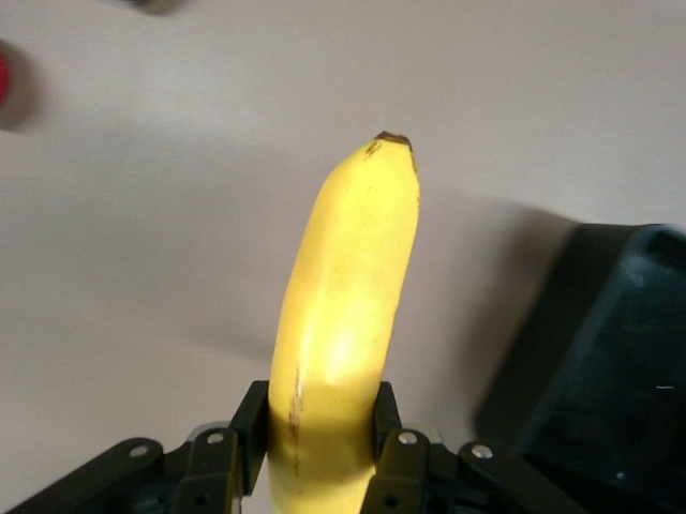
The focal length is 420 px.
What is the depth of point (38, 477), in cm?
44.7
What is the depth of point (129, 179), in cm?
37.3
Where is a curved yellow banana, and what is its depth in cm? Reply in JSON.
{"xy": [341, 299], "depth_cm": 12.8}
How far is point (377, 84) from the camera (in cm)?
34.5
